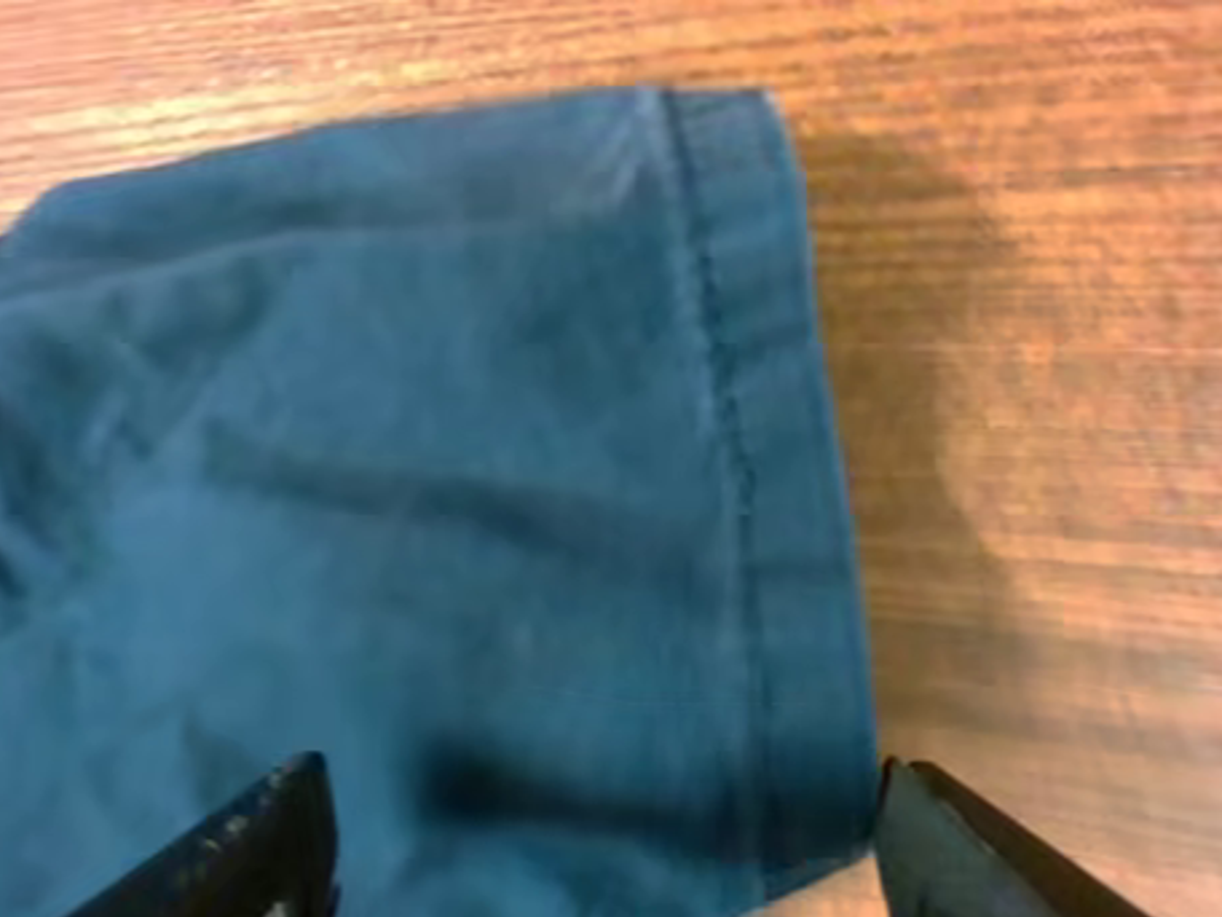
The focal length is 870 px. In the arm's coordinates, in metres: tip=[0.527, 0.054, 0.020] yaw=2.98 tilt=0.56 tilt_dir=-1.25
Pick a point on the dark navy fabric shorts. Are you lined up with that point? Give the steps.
Dark navy fabric shorts: at (317, 457)
Where the gripper would land: (675, 747)
Error right in the image ≈ -0.058 m
Error up in the image ≈ 0.041 m
Image right, in the arm's axes = (cos(yaw), sin(yaw)) = (cos(2.98), sin(2.98)) = (-0.987, 0.161)
Image up, in the arm's axes = (-sin(yaw), cos(yaw)) = (-0.161, -0.987)
Move = error right · image right + error up · image up = -0.058 · (-0.987, 0.161) + 0.041 · (-0.161, -0.987) = (0.051, -0.050) m
New position = tip + move = (0.527, 0.054) + (0.051, -0.050) = (0.578, 0.004) m
Length of the move = √(0.051² + (-0.050)²) = 0.071 m
Lined up (within 0.02 m)? 0.071 ≥ 0.02, so no
